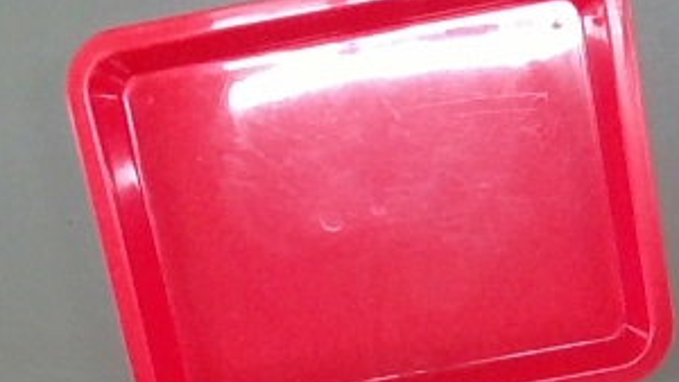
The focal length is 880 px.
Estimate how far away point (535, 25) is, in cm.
52.8
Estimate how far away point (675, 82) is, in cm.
53.7
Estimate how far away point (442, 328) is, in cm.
55.8
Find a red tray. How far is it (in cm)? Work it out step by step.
Pixel: (374, 191)
Endpoints: (105, 251), (648, 154)
Apparent size = sqrt((648 - 105)**2 + (251 - 154)**2) = 552 px
True size ~ 32.8 cm
Depth = focal length * true size / apparent size = 880 * 32.8 / 552 = 52.3 cm
